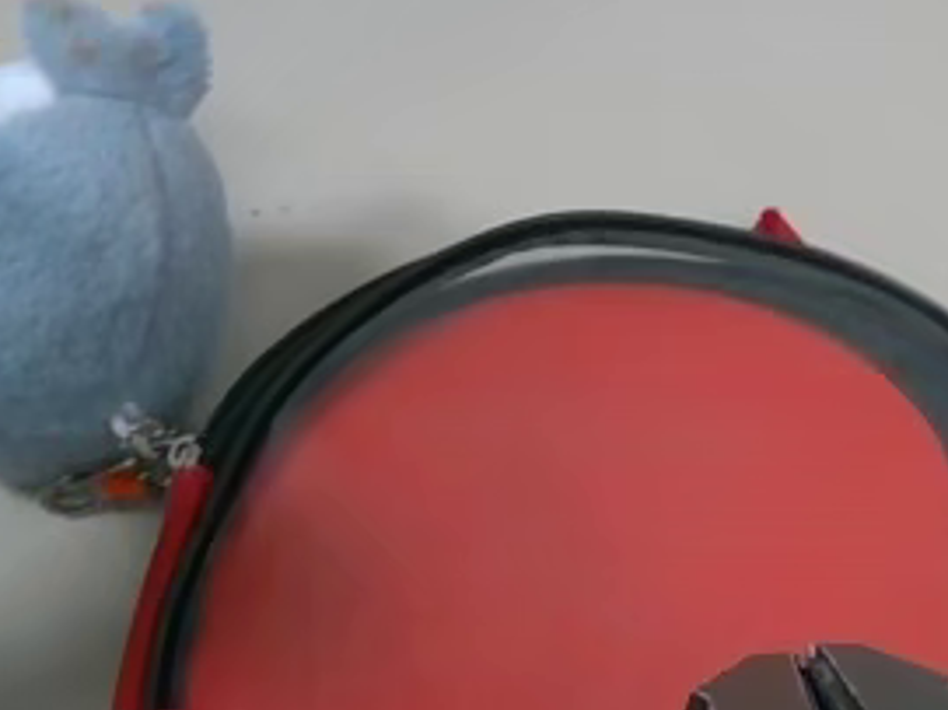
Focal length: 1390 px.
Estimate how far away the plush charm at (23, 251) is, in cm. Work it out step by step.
Physical size ~ 7.6 cm
Opposite edges: (1, 67), (52, 484)
Apparent size = sqrt((52 - 1)**2 + (484 - 67)**2) = 420 px
Depth = focal length * physical size / apparent size = 1390 * 7.6 / 420 = 25.2 cm
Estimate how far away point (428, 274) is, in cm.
29.3
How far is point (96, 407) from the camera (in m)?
0.25
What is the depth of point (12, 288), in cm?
23.8
